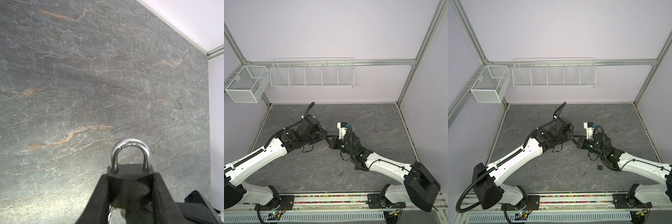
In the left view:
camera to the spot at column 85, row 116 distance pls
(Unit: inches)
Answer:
12.1 inches from the camera.
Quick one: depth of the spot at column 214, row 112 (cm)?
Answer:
54.8 centimetres, roughly.
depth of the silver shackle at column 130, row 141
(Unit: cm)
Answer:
Depth: 7.8 centimetres.
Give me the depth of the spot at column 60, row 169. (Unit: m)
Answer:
Its depth is about 0.278 metres.
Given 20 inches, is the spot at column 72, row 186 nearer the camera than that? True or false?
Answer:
true
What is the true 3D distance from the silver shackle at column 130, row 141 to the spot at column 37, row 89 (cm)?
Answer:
About 26.0 centimetres apart.
